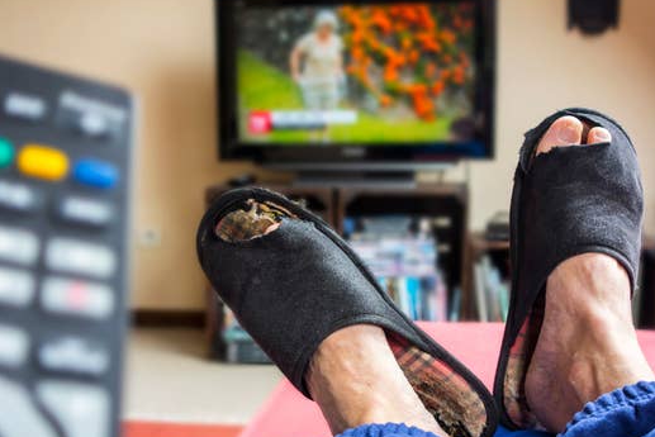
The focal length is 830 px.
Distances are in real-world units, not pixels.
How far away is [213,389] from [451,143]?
0.95 meters

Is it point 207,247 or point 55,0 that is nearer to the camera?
point 207,247

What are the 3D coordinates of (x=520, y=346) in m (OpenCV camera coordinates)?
(0.14, 0.10, 0.62)

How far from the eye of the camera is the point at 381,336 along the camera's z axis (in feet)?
2.01

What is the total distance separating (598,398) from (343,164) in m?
1.81

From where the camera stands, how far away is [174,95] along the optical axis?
2543 millimetres

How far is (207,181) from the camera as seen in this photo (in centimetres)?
254

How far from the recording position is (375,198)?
2.34 m

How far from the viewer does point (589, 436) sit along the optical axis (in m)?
0.46

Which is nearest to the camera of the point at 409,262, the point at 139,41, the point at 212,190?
the point at 409,262

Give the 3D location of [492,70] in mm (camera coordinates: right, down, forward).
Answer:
(444, -399, 2256)

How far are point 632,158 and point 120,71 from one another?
2.08 metres

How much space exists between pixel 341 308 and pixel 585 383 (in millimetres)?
183

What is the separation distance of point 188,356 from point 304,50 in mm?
902

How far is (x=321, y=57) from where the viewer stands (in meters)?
2.33

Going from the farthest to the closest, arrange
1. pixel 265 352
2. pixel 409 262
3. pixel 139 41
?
pixel 139 41 → pixel 409 262 → pixel 265 352

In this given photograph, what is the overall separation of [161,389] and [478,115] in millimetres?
1125

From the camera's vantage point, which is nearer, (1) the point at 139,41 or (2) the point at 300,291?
(2) the point at 300,291

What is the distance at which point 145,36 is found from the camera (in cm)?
253

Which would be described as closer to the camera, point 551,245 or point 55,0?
point 551,245

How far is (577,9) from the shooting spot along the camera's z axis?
2.35 meters

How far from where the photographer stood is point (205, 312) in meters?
2.27

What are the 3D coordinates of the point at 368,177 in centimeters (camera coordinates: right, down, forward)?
(11, -11, 232)
